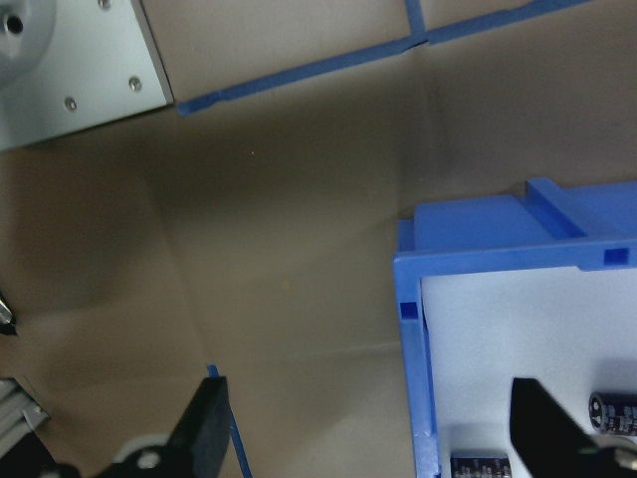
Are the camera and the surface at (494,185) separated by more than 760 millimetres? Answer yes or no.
No

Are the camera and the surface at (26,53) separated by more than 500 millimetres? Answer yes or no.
No

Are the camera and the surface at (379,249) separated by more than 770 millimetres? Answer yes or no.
No

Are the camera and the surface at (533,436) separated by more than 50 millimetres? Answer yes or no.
Yes

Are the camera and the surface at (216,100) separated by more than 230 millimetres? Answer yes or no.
Yes

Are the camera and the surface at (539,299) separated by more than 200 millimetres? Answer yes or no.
Yes

